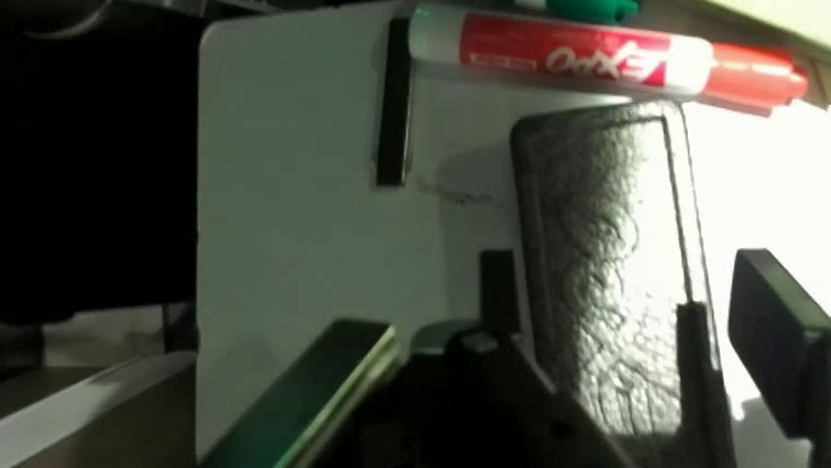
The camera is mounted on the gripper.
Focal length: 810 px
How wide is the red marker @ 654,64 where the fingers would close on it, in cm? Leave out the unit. 1.6
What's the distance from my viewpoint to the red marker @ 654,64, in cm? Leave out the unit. 23.6
